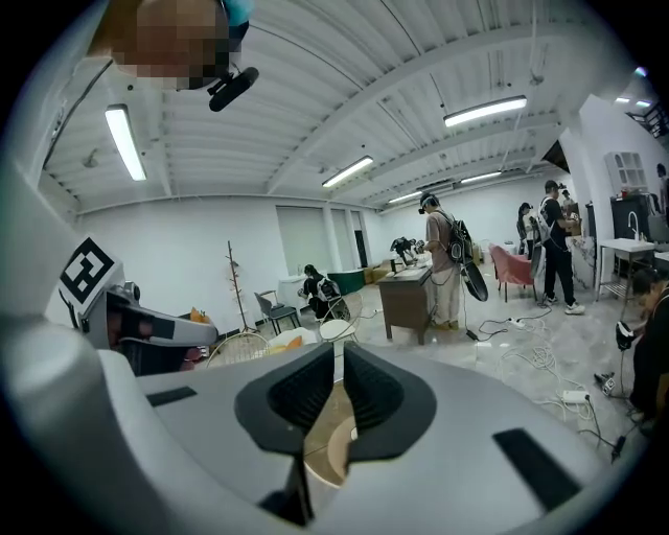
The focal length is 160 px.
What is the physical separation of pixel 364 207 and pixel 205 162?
14.840 ft

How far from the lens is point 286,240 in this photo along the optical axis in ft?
12.178

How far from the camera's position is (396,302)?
5.333 feet

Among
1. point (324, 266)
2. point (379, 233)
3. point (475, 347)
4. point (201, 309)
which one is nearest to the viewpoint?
point (475, 347)

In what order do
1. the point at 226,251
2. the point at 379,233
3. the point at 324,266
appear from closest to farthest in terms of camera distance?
the point at 226,251 → the point at 324,266 → the point at 379,233

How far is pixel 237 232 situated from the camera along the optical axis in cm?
281.8

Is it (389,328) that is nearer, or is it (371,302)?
(389,328)

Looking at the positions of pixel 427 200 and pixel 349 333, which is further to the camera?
pixel 427 200

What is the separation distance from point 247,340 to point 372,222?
15.644 feet

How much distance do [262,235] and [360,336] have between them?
2.751 meters

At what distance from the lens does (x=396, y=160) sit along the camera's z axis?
2.838 m

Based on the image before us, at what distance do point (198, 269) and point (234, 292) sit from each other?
2.612 feet

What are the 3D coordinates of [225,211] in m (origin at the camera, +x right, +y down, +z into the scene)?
(-2.206, -1.102, 2.666)

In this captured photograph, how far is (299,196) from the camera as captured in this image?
363.7cm

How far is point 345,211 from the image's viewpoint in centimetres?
502.6

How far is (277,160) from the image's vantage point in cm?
229.0

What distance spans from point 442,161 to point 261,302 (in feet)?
15.750

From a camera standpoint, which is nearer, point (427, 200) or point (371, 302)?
point (427, 200)

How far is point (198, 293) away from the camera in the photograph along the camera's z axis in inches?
88.50

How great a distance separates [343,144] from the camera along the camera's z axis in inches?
86.98

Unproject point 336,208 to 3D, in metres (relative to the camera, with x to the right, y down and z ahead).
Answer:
(-0.016, -1.840, 4.781)

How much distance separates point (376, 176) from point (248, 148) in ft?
8.685

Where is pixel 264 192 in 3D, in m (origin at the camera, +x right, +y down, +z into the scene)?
(-1.524, -1.585, 3.022)
